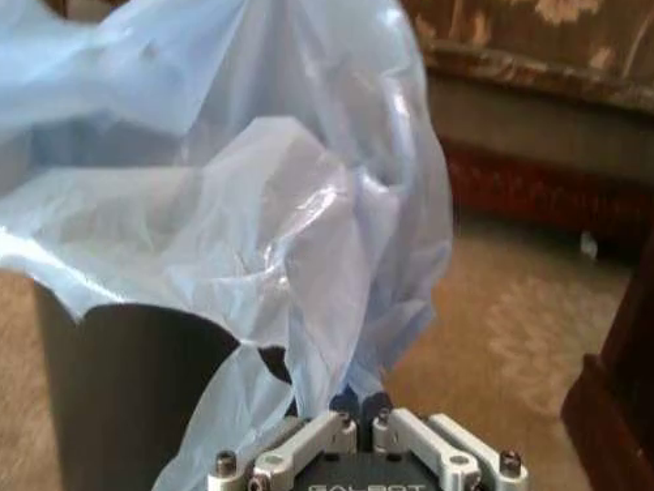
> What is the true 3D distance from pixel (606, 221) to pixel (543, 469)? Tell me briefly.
Roughly 48.9 cm in a straight line.
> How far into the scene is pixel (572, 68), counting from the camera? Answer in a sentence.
It's 63.7 cm away.
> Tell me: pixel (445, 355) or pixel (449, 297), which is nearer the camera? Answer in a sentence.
It looks like pixel (445, 355) is nearer.
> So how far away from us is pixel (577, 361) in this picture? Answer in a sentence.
It's about 62.2 cm away.
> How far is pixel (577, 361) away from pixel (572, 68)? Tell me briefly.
Somewhere around 32.9 cm.
